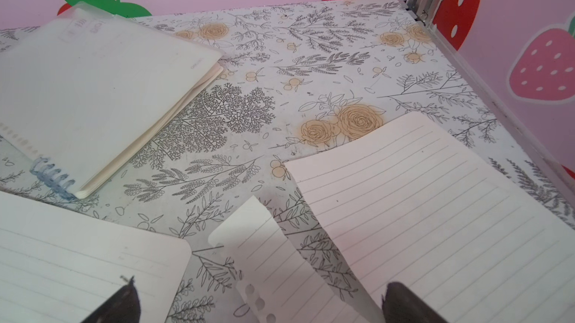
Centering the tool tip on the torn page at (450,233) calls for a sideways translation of 13.0 centimetres right.
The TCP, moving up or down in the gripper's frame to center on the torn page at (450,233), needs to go 3.4 centimetres down.
